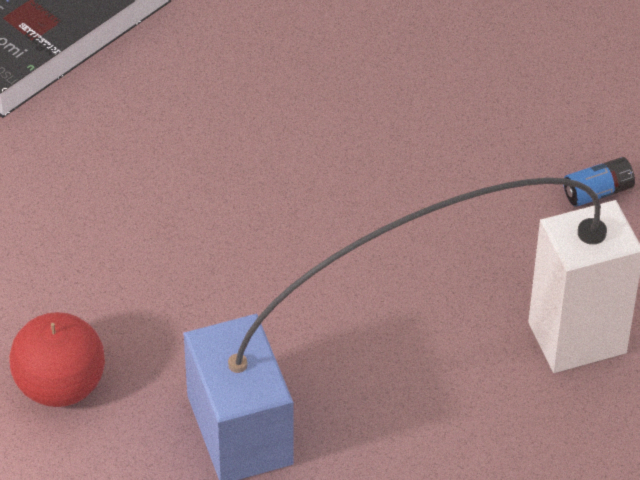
Camera-to-battery near [601, 180] range in m?

1.94 m.

Is the spot at [431, 124] nearer to the camera than the spot at [237, 425], or the other way round?

The spot at [237, 425].

What's the depth to the spot at [489, 97] in m?

2.02 m.

Measure the battery near [601, 180] to the spot at [37, 376], straight line. Answer in m.

0.47 m.

Can you tell how far the spot at [37, 376] is from the camera in m?

1.78 m.

